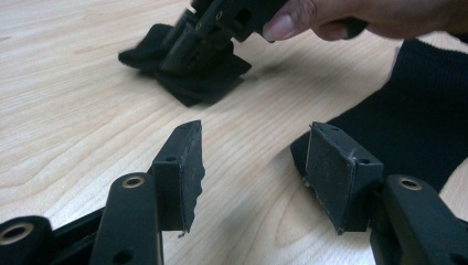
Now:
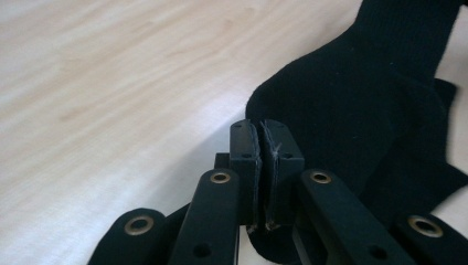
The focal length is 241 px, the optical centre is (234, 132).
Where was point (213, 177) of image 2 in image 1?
on the gripper
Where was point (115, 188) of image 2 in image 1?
[118, 107]
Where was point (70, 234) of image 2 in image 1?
[64, 139]
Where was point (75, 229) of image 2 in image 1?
[70, 135]
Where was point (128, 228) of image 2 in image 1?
on the gripper
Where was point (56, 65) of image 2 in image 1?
[79, 16]
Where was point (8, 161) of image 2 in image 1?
[16, 77]
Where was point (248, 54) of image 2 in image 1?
hidden
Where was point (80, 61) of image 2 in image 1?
[101, 15]
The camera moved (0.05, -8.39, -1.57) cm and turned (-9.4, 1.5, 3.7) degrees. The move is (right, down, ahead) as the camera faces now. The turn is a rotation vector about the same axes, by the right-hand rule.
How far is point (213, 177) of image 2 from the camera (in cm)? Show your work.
Match in image 1: it moves with the camera, so can't triangulate
Depth ≈ 7.5 cm
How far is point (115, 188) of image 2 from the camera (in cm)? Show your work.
Match in image 1: (118, 107)
Lens distortion: small
Corrected for the turn = (118, 107) rotated by (9.4, -1.5, -3.7) degrees = (104, 74)
Shift in y = 74 - 188 = -114 px
Pixels from centre = 74 - 132 = -58 px
Depth = (focal length × move down - pixels from centre × move ahead) / shift = (241 × (-8.39) - (-58) × (-1.57)) / (-114) = (-2021.99 - 91.06) / (-114) = -2113.05 / (-114) = 18.5 cm
